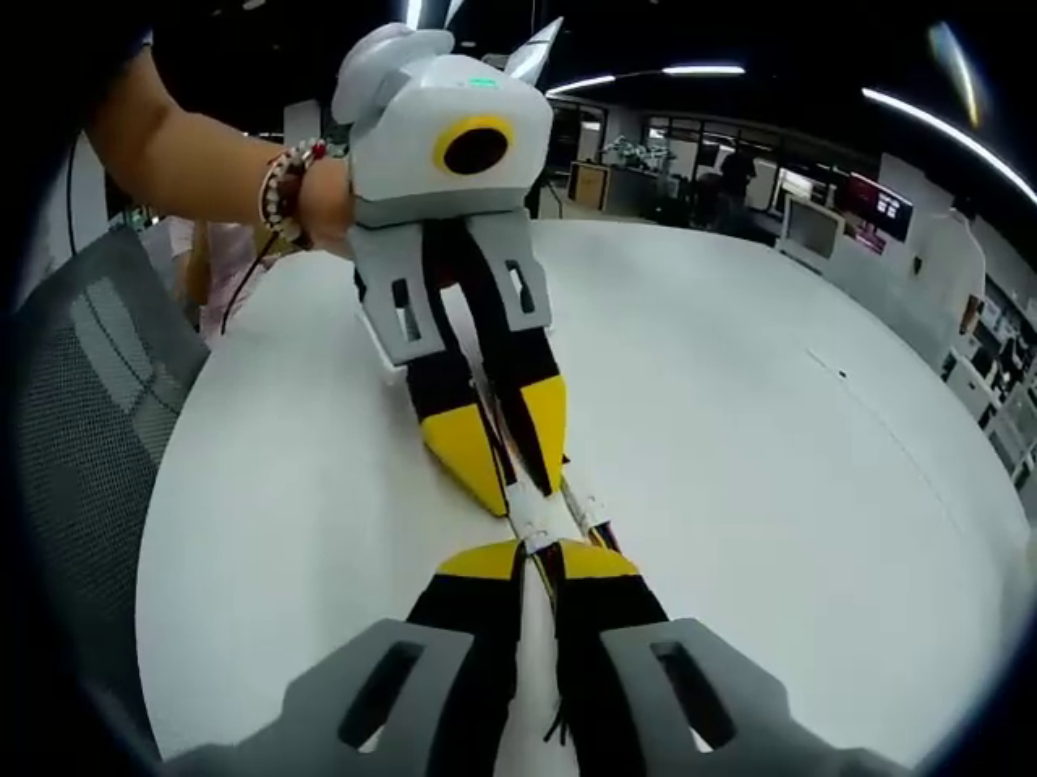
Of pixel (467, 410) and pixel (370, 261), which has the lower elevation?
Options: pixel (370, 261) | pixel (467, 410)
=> pixel (467, 410)
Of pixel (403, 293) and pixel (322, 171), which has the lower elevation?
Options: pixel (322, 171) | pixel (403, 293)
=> pixel (403, 293)
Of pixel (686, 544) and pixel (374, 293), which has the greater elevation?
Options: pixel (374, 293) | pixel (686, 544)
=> pixel (374, 293)
